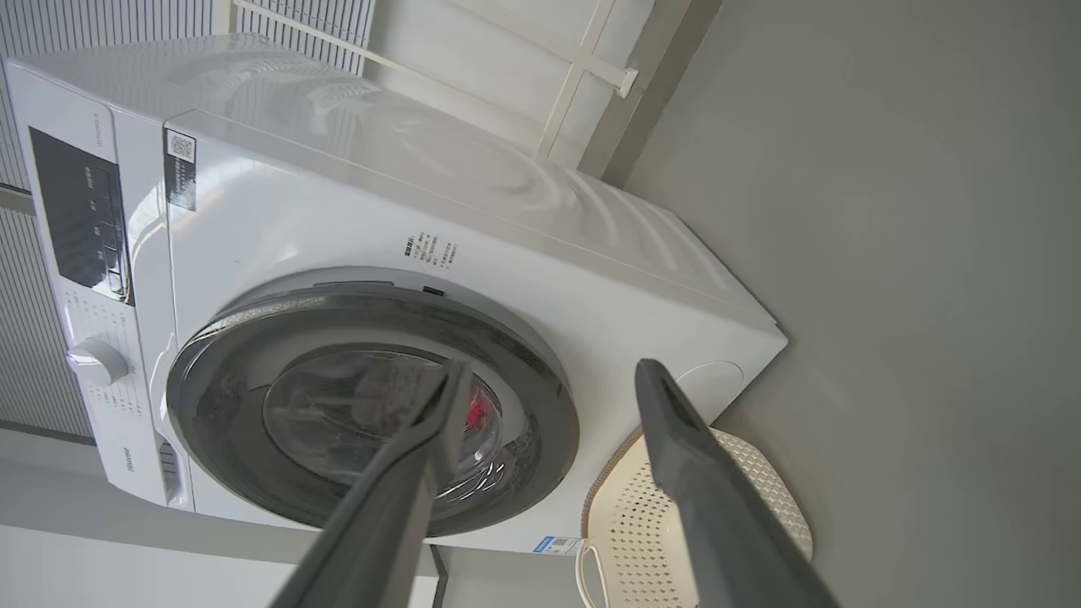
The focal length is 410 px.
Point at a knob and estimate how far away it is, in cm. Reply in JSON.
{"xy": [98, 362], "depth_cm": 42.2}
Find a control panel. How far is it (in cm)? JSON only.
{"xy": [85, 219], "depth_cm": 34.8}
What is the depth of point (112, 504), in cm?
148.9
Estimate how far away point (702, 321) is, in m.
0.49
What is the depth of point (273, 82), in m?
0.48
